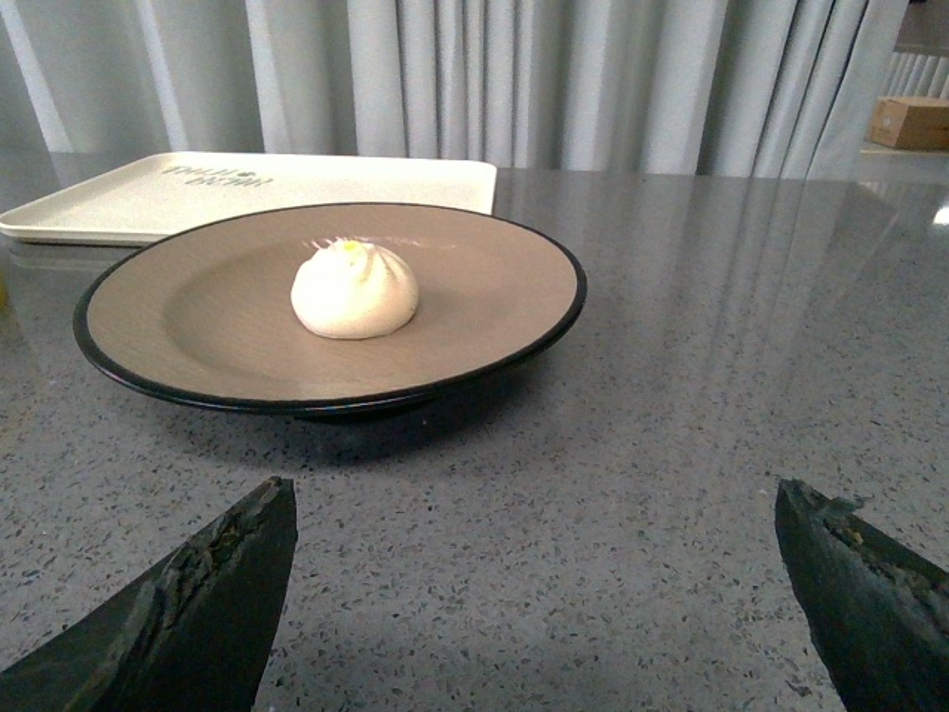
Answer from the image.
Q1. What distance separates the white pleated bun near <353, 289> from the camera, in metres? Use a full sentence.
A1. The camera sees the white pleated bun near <353, 289> at a depth of 0.258 m.

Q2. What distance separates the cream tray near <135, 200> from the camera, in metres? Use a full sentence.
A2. The camera sees the cream tray near <135, 200> at a depth of 0.552 m.

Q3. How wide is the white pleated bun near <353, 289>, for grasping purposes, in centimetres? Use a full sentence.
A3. Width-wise, the white pleated bun near <353, 289> comes in at 5.7 cm.

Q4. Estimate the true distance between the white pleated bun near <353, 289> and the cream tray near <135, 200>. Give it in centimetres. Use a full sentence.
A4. A string stretched from the white pleated bun near <353, 289> to the cream tray near <135, 200> would measure 41.5 cm.

